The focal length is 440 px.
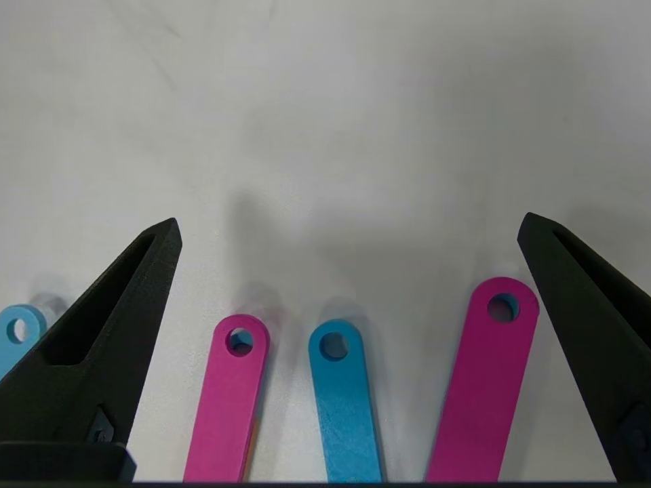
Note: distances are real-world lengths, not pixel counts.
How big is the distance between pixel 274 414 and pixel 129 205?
3.76 inches

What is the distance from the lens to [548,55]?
14.5 centimetres

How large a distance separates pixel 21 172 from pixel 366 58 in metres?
0.14

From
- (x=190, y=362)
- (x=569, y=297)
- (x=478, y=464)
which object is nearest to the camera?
(x=569, y=297)

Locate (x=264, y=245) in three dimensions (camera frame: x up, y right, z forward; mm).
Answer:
(0, -22, 158)

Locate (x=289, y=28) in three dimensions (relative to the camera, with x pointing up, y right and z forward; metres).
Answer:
(0.078, -0.013, 0.160)

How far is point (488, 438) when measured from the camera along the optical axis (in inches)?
5.29

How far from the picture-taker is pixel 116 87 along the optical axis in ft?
0.56

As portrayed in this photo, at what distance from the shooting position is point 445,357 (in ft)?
0.48

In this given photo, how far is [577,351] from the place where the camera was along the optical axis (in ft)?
0.32

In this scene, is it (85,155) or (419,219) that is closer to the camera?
(419,219)

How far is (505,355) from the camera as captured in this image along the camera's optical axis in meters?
0.14

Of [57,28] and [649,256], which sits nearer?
[649,256]

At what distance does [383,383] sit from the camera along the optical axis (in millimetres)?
149

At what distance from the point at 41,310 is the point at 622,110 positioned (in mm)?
221

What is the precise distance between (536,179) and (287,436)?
121mm

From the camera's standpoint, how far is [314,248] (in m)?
0.15

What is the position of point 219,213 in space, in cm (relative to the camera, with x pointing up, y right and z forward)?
(1.1, -3.9, 16.2)

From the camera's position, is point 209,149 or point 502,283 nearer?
point 502,283

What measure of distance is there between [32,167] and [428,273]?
0.530 ft

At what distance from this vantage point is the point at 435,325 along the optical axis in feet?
0.48

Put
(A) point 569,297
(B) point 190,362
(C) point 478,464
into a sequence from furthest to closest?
1. (B) point 190,362
2. (C) point 478,464
3. (A) point 569,297

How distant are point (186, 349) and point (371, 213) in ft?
0.28
